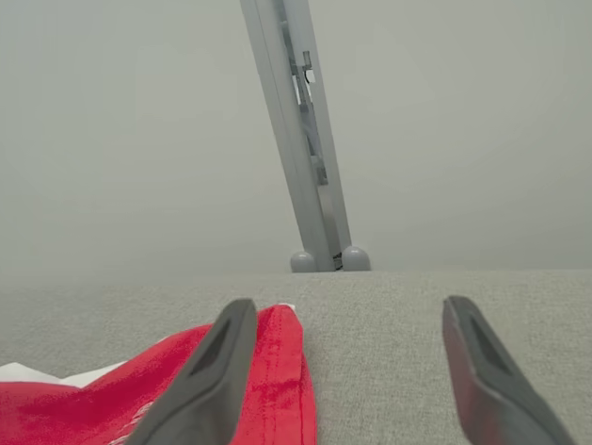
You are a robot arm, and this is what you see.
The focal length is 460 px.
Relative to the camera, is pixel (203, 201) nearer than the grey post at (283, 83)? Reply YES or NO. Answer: NO
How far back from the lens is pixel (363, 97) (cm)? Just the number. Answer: 57.0
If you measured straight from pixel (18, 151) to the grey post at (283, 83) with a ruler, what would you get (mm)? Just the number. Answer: 466
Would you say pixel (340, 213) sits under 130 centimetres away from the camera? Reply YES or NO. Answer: YES
